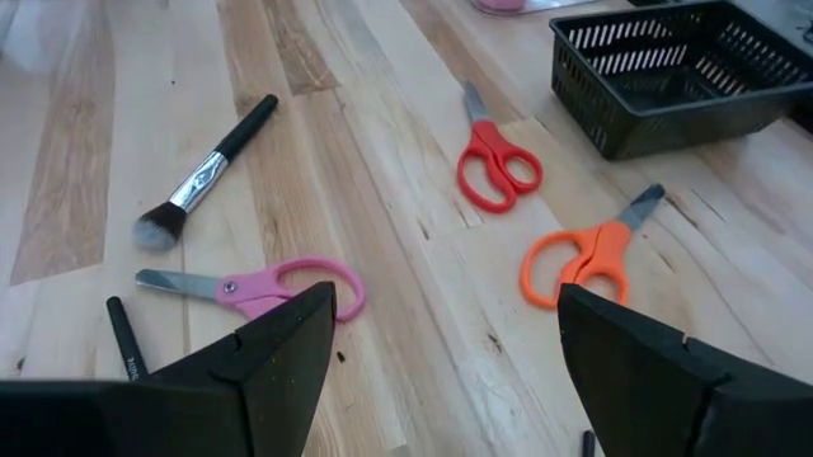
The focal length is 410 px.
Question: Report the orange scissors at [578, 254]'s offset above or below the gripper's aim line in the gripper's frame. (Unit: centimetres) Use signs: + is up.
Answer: -4.4

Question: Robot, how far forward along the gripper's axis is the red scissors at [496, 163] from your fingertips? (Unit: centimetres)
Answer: 18.4

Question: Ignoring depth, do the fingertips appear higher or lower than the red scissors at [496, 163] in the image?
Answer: lower

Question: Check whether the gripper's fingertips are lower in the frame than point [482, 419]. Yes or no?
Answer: no

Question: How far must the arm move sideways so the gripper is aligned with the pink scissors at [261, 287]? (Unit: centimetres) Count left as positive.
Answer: +9.0

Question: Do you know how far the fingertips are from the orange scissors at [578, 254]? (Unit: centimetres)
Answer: 16.3

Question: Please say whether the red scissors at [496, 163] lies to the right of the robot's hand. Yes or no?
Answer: yes

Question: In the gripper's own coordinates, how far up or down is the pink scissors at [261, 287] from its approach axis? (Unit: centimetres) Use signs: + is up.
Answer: -5.2

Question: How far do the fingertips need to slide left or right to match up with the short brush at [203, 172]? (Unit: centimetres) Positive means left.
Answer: +14.1

